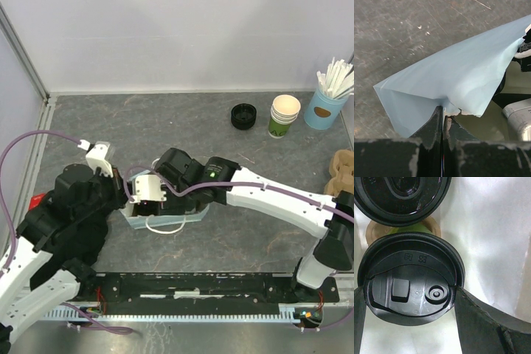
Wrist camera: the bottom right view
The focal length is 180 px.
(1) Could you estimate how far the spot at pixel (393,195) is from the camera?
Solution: 5.9 inches
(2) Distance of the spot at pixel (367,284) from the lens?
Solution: 5.2 inches
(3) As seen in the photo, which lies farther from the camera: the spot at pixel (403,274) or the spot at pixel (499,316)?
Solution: the spot at pixel (403,274)
